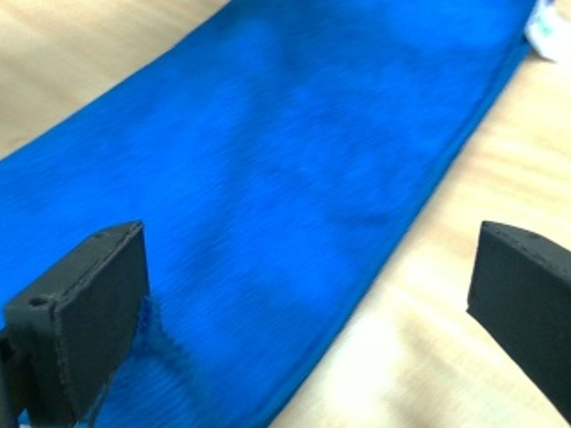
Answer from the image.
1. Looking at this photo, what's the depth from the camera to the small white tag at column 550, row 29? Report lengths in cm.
roughly 19.6 cm
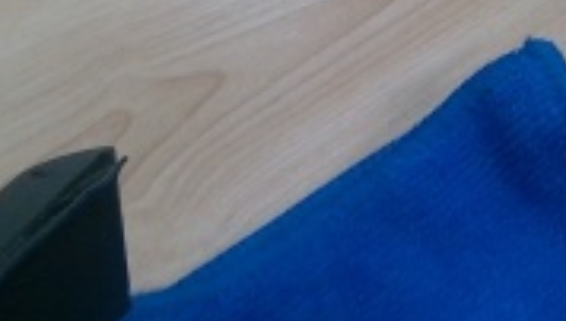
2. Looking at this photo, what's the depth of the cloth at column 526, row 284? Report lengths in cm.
roughly 14.8 cm
